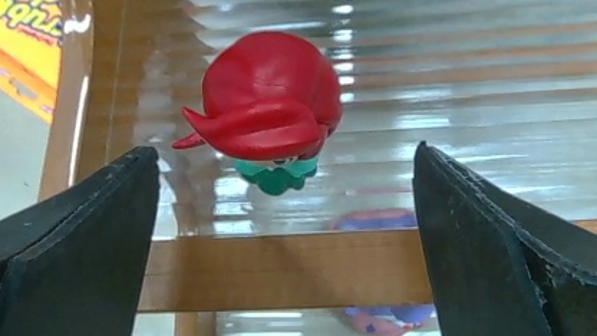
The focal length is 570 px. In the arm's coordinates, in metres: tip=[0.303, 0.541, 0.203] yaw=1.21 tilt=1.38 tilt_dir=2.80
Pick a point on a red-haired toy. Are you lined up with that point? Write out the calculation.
Red-haired toy: at (271, 88)
Going straight down, the gripper lands at: (283, 158)
Error right in the picture ~ 0.001 m
Error up in the picture ~ 0.005 m
Picture right, in the arm's axes = (cos(yaw), sin(yaw)) = (cos(1.21), sin(1.21)) = (0.353, 0.936)
Picture up, in the arm's axes = (-sin(yaw), cos(yaw)) = (-0.936, 0.353)
Move = error right * picture right + error up * picture up = 0.001 * (0.353, 0.936) + 0.005 * (-0.936, 0.353) = (-0.004, 0.003) m
New position = tip + move = (0.303, 0.541) + (-0.004, 0.003) = (0.299, 0.544) m
Distance to move = sqrt((-0.004)**2 + 0.003**2) = 0.005 m
Lined up (within 0.02 m)? 0.005 < 0.02, so yes
